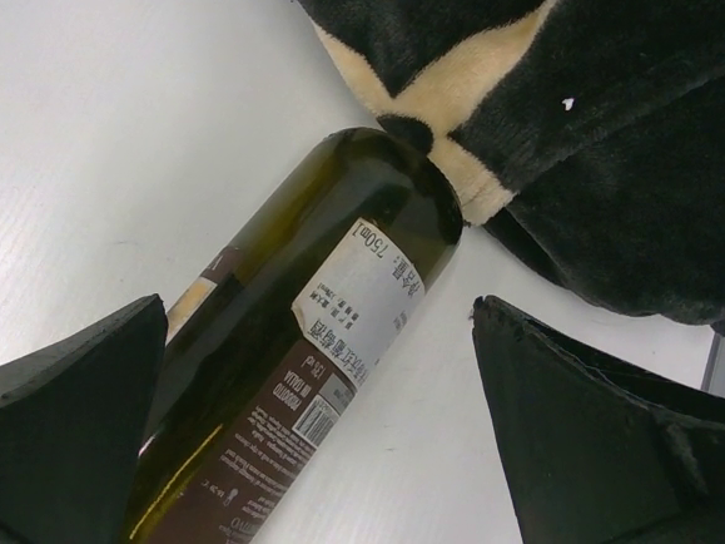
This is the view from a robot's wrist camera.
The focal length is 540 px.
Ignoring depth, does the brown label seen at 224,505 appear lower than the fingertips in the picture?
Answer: Yes.
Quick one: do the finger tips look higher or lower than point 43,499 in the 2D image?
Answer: Higher.
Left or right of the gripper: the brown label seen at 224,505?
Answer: Left.
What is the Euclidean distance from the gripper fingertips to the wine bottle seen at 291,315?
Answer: 3.1 cm.
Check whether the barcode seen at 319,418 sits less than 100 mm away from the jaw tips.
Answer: Yes.
